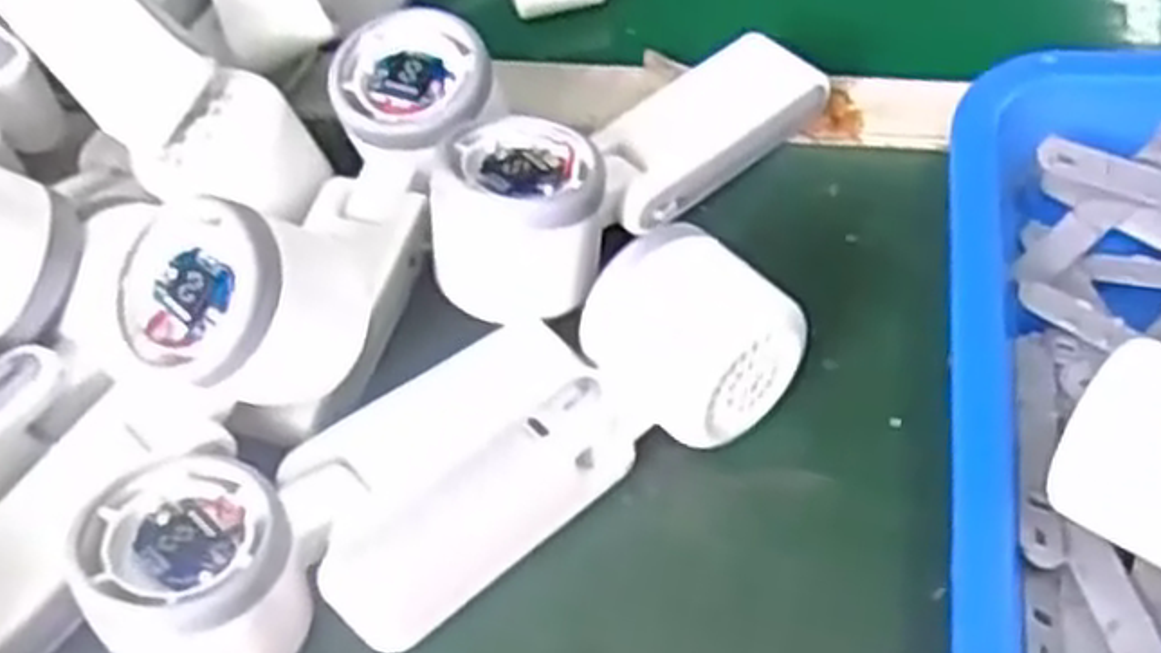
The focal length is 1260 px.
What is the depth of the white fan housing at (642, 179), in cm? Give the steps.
Edges: (431, 234), (825, 102)
Actual size ≈ 15.0 cm
Apparent size = sqrt((825 - 431)^2 + (234 - 102)^2) = 416 px
Distance = focal length * actual size / apparent size = 1260 * 15.0 / 416 = 45.4 cm
